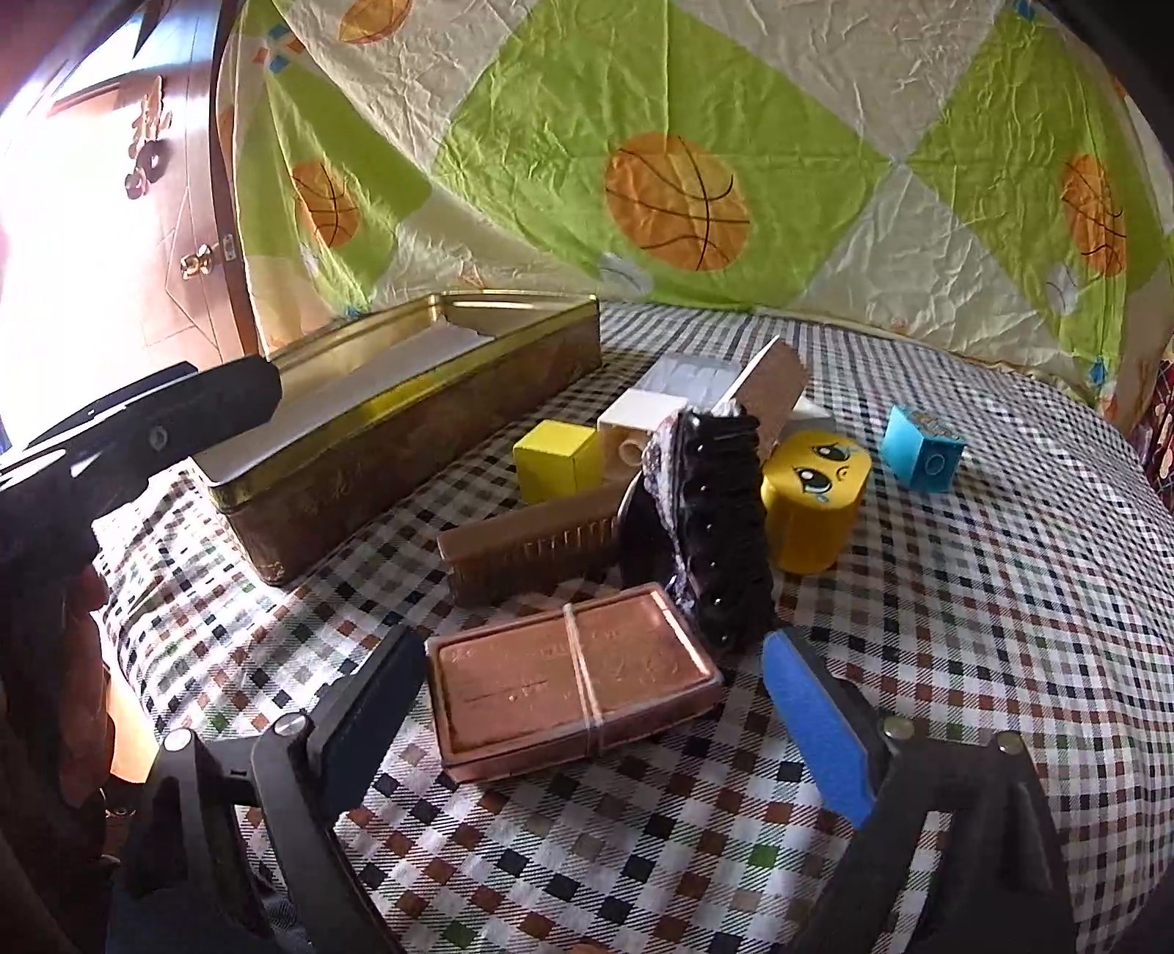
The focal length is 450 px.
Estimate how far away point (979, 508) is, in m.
0.178
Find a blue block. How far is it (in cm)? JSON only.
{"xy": [921, 445], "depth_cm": 17.9}
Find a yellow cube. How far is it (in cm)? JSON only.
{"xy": [555, 459], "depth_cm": 18.0}
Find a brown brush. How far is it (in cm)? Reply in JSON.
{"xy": [529, 547], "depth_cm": 14.7}
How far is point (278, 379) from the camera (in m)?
0.094
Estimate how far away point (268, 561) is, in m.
0.153
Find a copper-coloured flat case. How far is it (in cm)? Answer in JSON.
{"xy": [573, 690], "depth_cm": 10.7}
